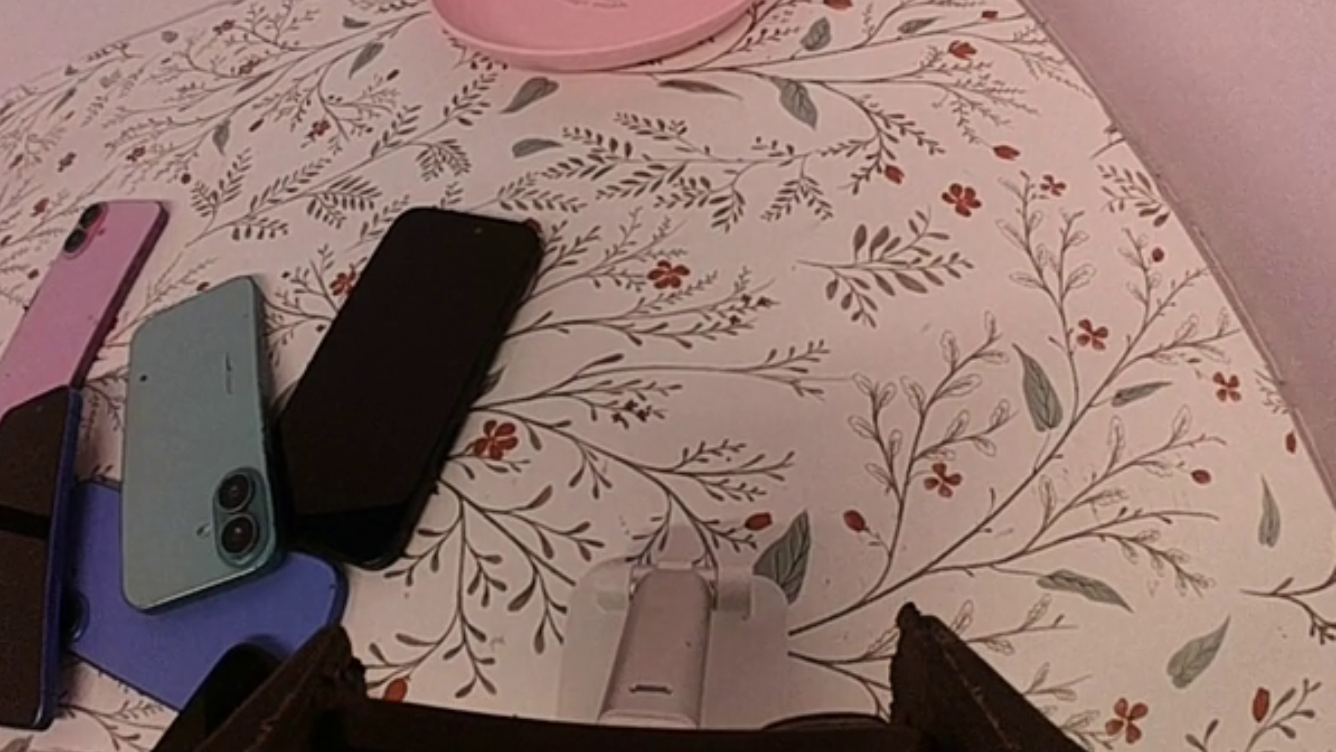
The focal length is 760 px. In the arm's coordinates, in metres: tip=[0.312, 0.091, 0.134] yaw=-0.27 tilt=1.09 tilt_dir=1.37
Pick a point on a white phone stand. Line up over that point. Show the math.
White phone stand: at (676, 654)
Going straight down, the gripper lands at: (677, 707)
Offset right in the image ≈ -0.001 m
Offset up in the image ≈ 0.014 m
Image right, in the arm's axes = (cos(yaw), sin(yaw)) = (cos(-0.27), sin(-0.27)) = (0.964, -0.267)
Image up, in the arm's axes = (-sin(yaw), cos(yaw)) = (0.267, 0.964)
Move = offset right × image right + offset up × image up = -0.001 × (0.964, -0.267) + 0.014 × (0.267, 0.964) = (0.003, 0.014) m
Goal = tip + move = (0.312, 0.091) + (0.003, 0.014) = (0.315, 0.105) m
Length of the move = √(0.003² + 0.014²) = 0.014 m
Lined up already (within 0.02 m)? 0.014 < 0.02, so yes
